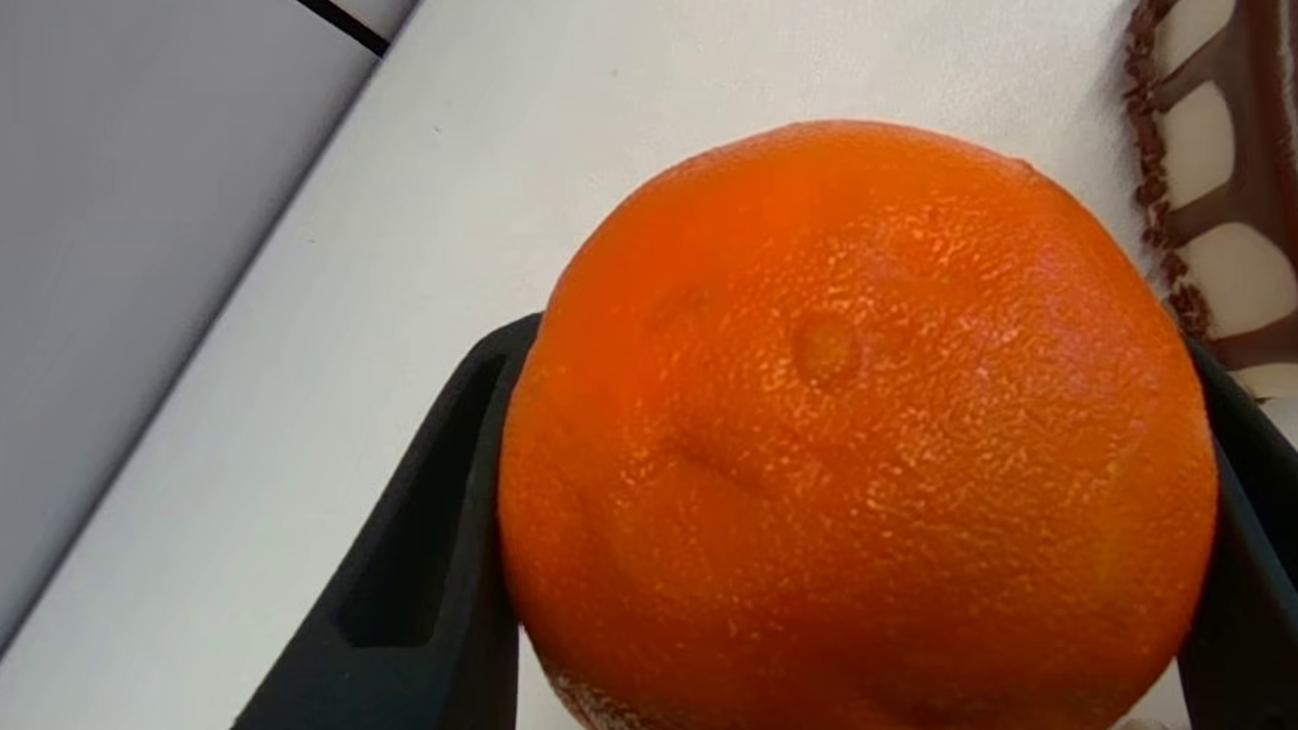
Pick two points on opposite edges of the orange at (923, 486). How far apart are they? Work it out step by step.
True span ≈ 6.4 cm
Edges: (505, 432), (1214, 524)
Span in the image = √((1214 − 505)² + (524 − 432)²) = 715 px
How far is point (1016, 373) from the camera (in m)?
0.07
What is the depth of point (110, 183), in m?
0.15
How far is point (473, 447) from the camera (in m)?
0.10
